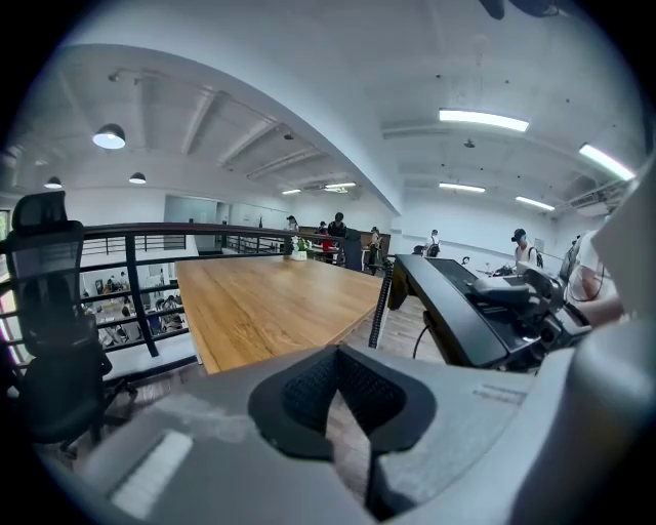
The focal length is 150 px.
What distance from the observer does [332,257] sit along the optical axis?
2.95 m

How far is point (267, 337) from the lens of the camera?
0.954ft

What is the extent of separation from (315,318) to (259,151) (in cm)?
518.9

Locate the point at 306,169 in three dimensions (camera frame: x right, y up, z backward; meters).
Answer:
(-0.762, 3.161, -4.585)

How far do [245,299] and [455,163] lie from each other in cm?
499.3

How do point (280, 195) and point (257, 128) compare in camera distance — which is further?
point (280, 195)

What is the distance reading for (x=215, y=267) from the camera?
0.68 meters

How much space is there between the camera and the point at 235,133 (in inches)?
114.60

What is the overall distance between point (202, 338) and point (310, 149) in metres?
4.59

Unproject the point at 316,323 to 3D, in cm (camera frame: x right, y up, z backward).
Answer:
(-3.5, -14.4, -37.3)

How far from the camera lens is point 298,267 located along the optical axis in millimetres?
957

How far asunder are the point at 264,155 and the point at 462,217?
6441 mm

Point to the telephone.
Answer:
(467, 308)

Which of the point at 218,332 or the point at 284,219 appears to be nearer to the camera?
the point at 218,332

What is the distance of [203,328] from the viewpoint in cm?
26.6

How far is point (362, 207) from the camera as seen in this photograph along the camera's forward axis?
17.279 ft

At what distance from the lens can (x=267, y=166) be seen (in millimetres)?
4465

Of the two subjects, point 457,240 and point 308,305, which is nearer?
point 308,305
